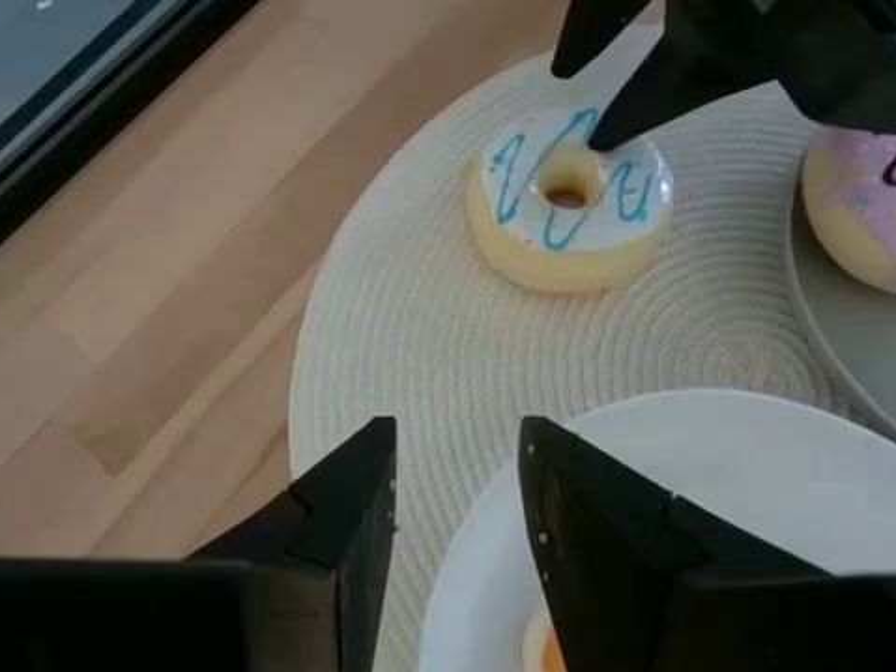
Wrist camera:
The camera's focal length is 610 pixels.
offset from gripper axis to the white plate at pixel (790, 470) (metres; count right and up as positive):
+0.122, -0.053
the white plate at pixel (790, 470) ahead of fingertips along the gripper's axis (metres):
0.078
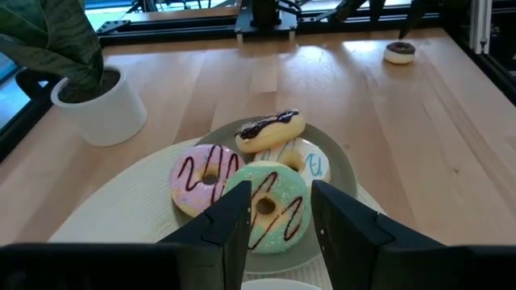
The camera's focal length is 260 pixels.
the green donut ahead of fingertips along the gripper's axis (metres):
0.098
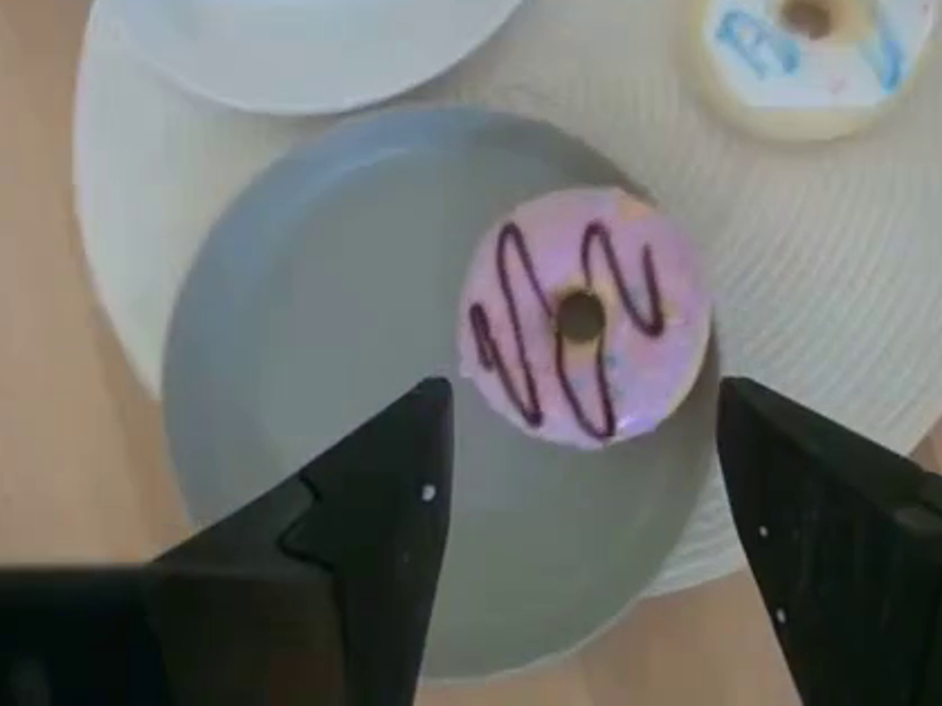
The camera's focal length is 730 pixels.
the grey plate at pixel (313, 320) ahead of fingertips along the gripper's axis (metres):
0.149
